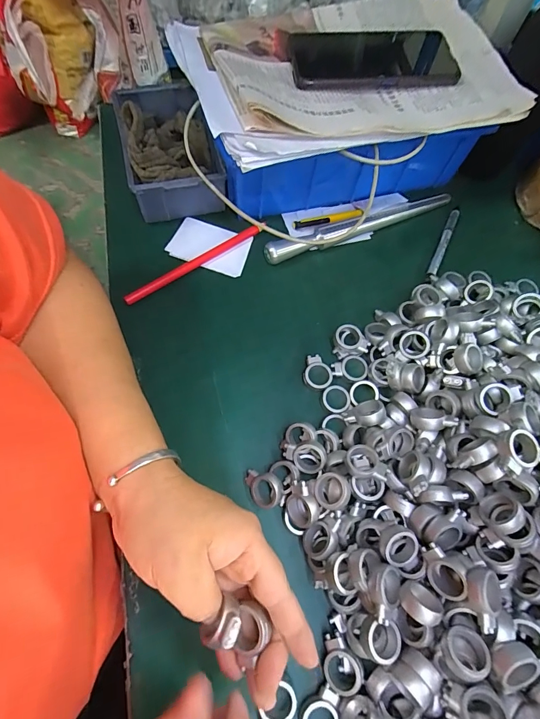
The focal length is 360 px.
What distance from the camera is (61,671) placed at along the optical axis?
203mm

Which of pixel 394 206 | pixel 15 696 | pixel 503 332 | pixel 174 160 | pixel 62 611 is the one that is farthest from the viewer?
pixel 394 206

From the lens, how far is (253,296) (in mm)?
374

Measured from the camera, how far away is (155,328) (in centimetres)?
35.3

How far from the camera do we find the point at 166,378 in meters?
0.33

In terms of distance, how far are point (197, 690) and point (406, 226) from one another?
1.465ft

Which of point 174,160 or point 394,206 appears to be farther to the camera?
point 394,206

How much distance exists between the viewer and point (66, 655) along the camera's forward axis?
0.677 feet

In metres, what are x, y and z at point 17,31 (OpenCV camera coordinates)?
(-0.963, -1.249, 1.372)

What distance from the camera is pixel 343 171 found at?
0.38 metres

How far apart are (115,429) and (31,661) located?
119 mm

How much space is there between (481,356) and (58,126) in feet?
6.65

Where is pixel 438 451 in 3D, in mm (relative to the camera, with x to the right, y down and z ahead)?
(126, 69, 270)

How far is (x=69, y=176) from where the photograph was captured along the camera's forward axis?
1487mm

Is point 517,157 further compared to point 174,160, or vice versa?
point 517,157

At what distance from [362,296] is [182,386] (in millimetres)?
200

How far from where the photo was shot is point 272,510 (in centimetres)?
29.1

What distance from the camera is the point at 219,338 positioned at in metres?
0.35

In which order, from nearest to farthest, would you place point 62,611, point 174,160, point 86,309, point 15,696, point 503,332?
point 15,696 → point 62,611 → point 86,309 → point 503,332 → point 174,160

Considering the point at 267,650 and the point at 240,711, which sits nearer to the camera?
the point at 240,711

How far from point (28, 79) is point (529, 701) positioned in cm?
202.6

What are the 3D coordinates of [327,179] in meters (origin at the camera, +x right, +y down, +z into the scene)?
(0.062, -0.193, 0.386)

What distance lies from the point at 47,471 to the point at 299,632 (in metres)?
0.16
